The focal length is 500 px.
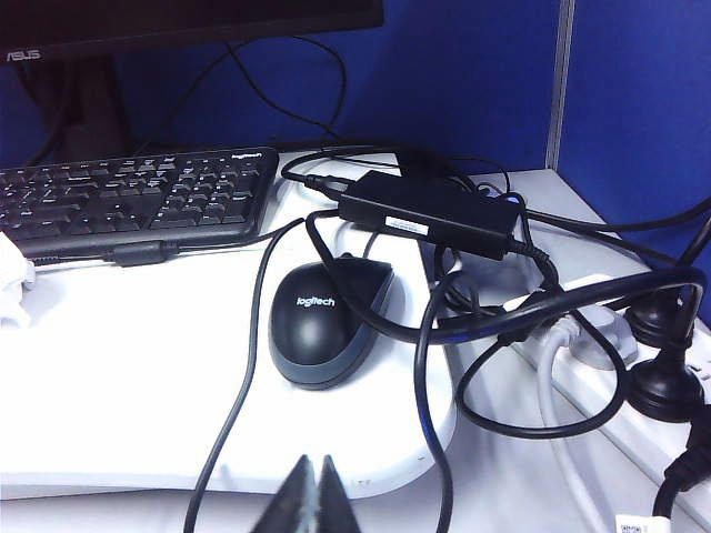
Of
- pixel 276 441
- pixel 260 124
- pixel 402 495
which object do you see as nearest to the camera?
pixel 276 441

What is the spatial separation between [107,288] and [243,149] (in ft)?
0.685

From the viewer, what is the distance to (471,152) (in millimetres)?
621

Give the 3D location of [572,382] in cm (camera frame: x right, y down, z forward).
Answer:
(11.9, 6.7, 28.7)

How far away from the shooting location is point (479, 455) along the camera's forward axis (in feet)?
0.906

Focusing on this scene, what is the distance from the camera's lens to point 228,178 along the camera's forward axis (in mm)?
446

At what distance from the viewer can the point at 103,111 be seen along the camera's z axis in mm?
500

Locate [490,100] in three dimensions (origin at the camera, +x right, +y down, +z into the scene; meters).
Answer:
(0.149, -0.191, 0.589)

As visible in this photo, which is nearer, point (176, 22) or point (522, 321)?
point (522, 321)

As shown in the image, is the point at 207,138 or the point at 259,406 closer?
the point at 259,406

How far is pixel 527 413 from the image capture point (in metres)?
0.299

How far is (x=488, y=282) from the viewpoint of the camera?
0.411 meters

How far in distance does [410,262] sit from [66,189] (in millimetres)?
318

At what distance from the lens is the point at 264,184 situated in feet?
1.462

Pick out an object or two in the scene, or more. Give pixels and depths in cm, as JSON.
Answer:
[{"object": "black keyboard", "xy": [133, 194], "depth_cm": 43.1}, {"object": "black power brick", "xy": [428, 210], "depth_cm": 36.4}, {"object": "white power strip", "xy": [658, 438], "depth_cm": 24.4}, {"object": "black mouse", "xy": [327, 322], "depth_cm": 24.4}]

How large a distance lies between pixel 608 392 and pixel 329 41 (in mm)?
448

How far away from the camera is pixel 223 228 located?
1.256ft

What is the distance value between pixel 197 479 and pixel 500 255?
237mm
